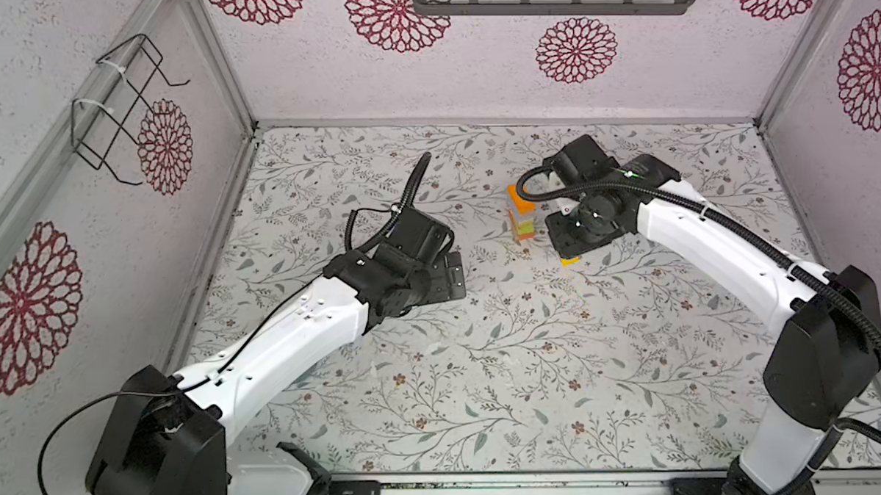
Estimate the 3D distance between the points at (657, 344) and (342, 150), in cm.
74.2
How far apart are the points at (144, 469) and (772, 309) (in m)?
0.541
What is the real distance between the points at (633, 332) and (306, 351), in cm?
59.8
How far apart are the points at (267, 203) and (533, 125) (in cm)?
59.1
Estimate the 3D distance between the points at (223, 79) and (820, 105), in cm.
123.0
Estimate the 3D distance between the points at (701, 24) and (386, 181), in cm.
71.5
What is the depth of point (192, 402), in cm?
43.3
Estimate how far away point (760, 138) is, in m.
1.238
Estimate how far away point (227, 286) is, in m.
0.982
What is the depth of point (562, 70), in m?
1.193
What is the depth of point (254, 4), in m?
1.048
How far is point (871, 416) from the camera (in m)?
0.842
